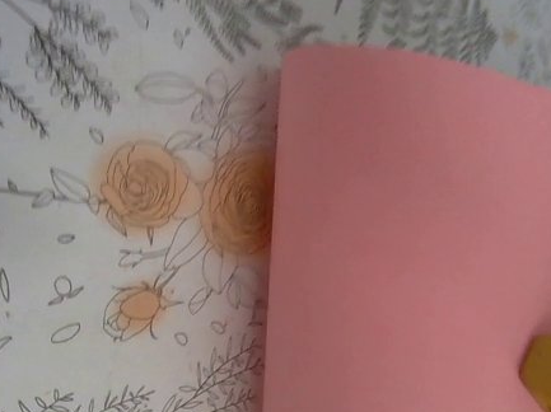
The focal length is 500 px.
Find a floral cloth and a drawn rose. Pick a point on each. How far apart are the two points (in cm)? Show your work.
Floral cloth: at (102, 89), depth ≈ 13.8 cm
Drawn rose: at (148, 191), depth ≈ 15.5 cm
Gap in the image plane ≈ 2.7 cm
Depth gap = 15.5 − 13.8 = 1.7 cm
Total distance = √(gap in the image plane² + depth gap²) = √(2.7² + 1.7²) = 3.2 cm
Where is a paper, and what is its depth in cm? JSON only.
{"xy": [439, 197], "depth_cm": 13.8}
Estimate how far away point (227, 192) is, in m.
0.178
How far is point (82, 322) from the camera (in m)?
0.146
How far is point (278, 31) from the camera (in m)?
0.182
